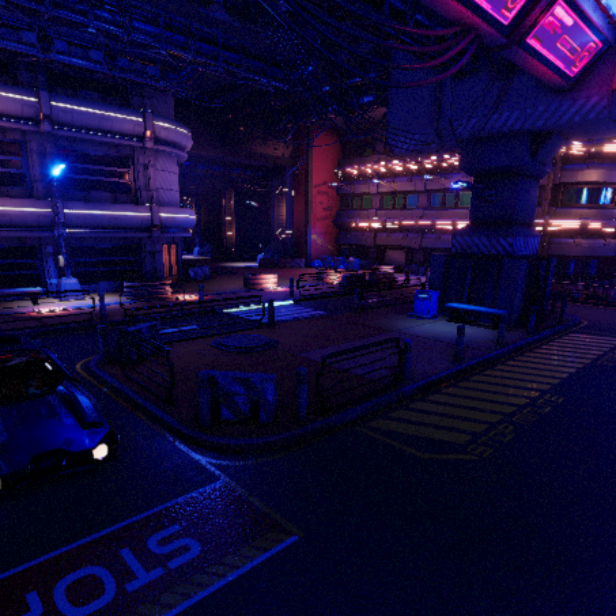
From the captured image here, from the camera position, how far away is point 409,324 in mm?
17814

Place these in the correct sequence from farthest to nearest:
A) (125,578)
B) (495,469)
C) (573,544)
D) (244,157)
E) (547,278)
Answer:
1. (244,157)
2. (547,278)
3. (495,469)
4. (573,544)
5. (125,578)

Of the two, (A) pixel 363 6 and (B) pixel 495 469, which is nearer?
(B) pixel 495 469

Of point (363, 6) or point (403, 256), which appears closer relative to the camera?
point (363, 6)

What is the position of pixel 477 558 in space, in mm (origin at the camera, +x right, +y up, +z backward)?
(2111, -3108, -5047)

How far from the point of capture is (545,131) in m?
17.0

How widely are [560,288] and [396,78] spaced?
15807 mm

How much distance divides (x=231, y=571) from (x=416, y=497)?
9.71 ft

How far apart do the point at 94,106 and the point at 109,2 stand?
6.99 meters

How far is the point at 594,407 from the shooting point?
32.4 ft

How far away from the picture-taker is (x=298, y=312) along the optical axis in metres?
21.0

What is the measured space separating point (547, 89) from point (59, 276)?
910 inches

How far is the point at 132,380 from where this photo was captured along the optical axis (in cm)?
1052

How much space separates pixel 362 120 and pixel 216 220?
21.9 m

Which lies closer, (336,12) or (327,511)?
(327,511)

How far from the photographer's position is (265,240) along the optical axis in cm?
4717

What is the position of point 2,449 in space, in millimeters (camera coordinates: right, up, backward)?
(-4052, -1895, -5685)

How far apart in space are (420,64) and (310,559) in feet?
31.6

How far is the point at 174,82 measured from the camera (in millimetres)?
22872

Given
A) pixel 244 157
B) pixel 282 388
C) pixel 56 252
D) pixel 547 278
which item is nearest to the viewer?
pixel 282 388

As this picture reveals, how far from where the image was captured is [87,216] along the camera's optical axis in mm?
22780

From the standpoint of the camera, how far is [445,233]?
36.5 meters

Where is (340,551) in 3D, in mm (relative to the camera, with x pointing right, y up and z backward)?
(411, -3056, -5144)
